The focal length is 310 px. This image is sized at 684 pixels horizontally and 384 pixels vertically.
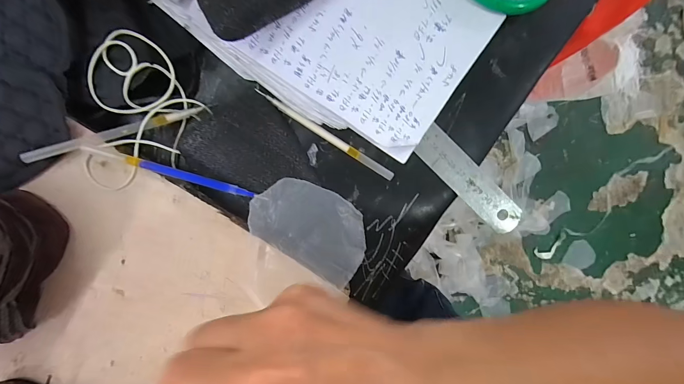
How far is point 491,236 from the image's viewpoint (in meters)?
0.991

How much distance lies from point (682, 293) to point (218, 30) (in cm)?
158.2

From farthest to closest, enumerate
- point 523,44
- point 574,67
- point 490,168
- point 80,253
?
point 490,168
point 574,67
point 523,44
point 80,253

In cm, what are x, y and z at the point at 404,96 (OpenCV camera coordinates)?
(4.7, -7.2, 23.6)

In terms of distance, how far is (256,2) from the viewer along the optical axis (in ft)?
0.630

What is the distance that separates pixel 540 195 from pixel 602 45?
0.504 meters

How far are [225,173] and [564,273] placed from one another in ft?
3.853

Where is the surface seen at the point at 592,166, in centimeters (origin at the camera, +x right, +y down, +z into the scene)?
(79.7, -8.1, 99.3)

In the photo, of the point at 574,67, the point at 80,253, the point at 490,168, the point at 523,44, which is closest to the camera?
the point at 80,253

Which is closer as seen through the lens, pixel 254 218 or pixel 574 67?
pixel 254 218

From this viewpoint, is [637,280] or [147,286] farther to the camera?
[637,280]

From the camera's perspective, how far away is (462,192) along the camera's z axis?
24.6cm

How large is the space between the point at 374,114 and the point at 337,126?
29mm

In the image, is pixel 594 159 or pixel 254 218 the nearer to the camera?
pixel 254 218

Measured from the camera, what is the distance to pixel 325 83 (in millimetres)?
228

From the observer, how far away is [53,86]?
0.206m

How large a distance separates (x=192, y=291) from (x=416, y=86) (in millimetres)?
221

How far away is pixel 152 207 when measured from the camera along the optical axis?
21.5 centimetres

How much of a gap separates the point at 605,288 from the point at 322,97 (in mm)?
1258

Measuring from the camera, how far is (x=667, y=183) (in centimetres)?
102.1

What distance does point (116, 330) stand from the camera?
0.731 ft

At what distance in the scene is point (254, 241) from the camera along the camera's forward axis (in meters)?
0.219

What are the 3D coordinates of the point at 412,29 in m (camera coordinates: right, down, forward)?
(0.052, -0.120, 0.229)
